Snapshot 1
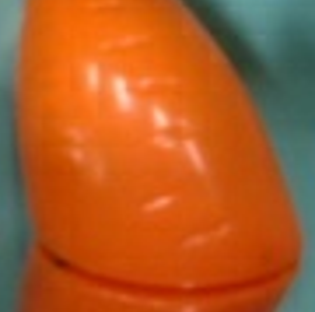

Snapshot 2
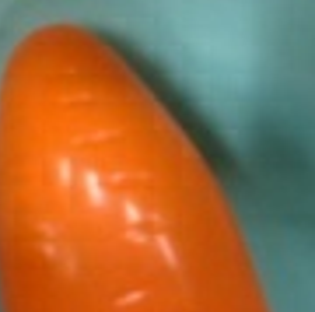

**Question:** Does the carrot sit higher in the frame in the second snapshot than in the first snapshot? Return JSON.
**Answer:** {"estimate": "no"}

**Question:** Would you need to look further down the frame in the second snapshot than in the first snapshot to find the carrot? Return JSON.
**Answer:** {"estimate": "yes"}

